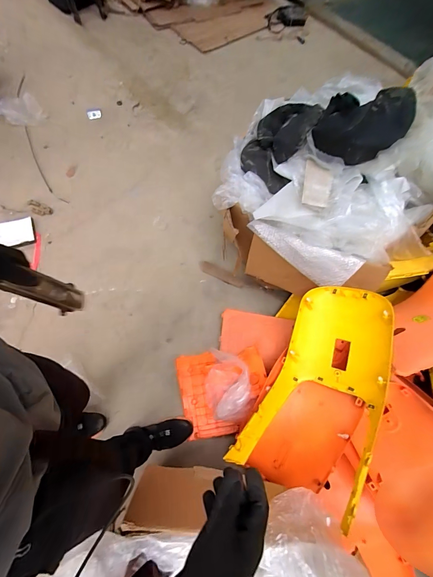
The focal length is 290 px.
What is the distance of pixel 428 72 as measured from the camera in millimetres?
1071

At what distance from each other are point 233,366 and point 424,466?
0.712 meters

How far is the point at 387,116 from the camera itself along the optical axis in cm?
97.0

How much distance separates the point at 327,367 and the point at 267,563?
22.75 inches

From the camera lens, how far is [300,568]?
54.7 cm

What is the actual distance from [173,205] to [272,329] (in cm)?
86.5

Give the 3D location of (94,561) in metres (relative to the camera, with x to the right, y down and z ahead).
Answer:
(-0.229, 0.514, 0.540)

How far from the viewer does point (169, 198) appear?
159.0 centimetres

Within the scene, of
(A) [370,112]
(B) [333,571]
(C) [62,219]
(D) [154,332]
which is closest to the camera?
(B) [333,571]

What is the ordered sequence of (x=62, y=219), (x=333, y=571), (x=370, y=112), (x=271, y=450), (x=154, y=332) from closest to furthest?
(x=333, y=571), (x=370, y=112), (x=271, y=450), (x=154, y=332), (x=62, y=219)

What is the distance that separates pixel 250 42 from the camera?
224.6cm

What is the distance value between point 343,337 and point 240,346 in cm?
43.4

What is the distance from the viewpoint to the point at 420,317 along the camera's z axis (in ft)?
3.398

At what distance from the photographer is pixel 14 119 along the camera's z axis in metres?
1.751

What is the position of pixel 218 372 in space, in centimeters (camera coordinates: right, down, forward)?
(0.7, 34.3, 117.3)

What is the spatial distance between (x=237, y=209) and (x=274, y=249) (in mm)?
222

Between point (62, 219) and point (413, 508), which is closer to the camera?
point (413, 508)

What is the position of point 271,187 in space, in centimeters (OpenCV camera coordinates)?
(21.5, -39.2, 111.8)

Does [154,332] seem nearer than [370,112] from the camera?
No

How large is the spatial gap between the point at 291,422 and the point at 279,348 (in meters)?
0.282

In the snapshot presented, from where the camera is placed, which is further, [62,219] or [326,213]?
[62,219]

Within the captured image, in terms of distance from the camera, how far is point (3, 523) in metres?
0.271

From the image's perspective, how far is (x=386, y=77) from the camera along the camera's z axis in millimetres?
2162
